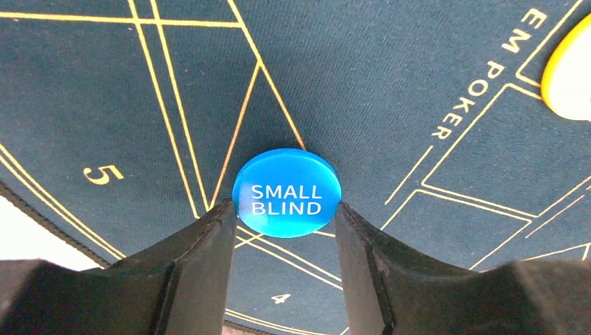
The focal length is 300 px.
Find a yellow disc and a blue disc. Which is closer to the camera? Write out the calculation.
Yellow disc: pixel (567, 71), depth: about 11.5 cm
Blue disc: pixel (286, 192), depth: about 13.8 cm
Compare the depths: 11.5 < 13.8
Closer: yellow disc
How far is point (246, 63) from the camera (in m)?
0.112
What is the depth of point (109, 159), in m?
0.136
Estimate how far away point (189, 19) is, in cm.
10.1
